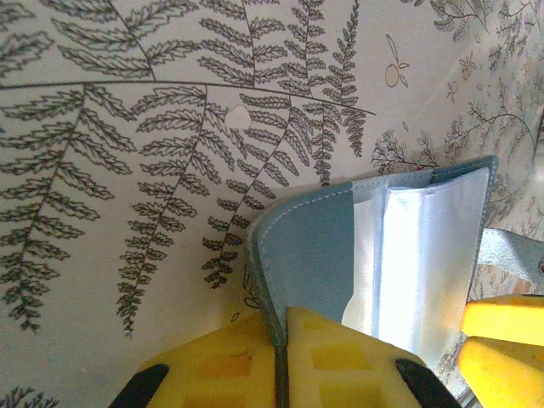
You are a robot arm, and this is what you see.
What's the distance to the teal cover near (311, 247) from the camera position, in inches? 3.8 in.
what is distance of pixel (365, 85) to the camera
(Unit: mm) 109 mm.
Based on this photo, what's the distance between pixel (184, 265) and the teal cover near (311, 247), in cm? 3.7 cm.
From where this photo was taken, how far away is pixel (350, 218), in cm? 10.9 cm.
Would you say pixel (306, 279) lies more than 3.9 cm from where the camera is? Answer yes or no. Yes.
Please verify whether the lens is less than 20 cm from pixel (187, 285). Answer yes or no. Yes.
